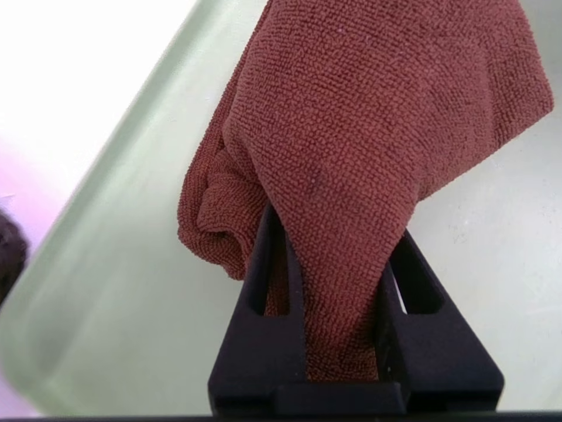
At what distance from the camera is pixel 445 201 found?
0.584 feet

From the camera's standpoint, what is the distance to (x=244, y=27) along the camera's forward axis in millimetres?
205

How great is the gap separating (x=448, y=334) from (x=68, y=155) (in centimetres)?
22.9

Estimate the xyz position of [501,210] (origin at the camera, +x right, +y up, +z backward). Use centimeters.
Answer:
(10.4, 0.0, -17.2)

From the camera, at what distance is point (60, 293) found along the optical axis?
0.222m

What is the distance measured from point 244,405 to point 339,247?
44 millimetres

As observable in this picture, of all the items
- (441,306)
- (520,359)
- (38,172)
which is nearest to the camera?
(441,306)

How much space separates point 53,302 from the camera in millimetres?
222

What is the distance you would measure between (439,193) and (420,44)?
0.342 ft

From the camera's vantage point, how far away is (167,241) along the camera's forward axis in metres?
0.209

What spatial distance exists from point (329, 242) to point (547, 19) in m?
0.169

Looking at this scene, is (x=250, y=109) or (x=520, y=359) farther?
(x=520, y=359)

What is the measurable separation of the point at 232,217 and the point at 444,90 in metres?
0.070

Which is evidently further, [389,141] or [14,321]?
[14,321]

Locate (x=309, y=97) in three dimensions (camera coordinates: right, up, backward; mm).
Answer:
(7, 29, -96)

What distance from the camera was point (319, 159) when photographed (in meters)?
0.095

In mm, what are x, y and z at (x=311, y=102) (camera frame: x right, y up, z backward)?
(8, 27, -96)

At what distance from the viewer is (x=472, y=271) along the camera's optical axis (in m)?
0.174

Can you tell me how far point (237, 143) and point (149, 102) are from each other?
0.412 feet

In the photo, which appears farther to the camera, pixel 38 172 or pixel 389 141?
pixel 38 172

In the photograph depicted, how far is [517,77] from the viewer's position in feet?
0.322

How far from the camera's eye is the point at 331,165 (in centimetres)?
9.4

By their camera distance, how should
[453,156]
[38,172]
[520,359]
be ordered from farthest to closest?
[38,172] → [520,359] → [453,156]
